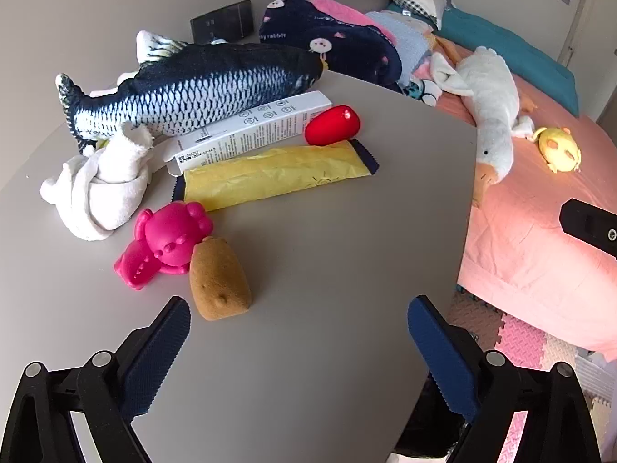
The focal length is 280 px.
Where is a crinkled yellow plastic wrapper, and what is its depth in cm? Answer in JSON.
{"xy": [280, 170], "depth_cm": 18.6}
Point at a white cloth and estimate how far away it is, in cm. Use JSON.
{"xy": [98, 191], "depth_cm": 15.3}
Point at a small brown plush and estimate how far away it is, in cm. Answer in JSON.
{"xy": [219, 285], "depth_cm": 13.4}
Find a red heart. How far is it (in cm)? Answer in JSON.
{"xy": [338, 123], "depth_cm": 20.2}
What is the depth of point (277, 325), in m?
0.156
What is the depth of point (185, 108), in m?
0.174
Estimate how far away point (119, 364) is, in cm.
6.4
